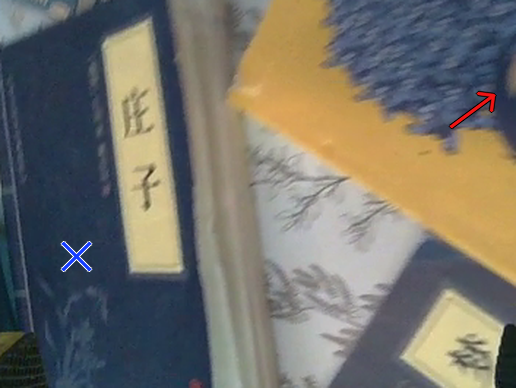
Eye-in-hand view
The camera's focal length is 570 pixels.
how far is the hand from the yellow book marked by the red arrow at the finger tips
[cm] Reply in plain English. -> Approximately 11.8 cm.
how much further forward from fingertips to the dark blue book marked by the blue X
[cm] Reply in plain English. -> Approximately 13.1 cm.
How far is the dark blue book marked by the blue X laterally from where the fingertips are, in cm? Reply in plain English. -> About 8.0 cm left.
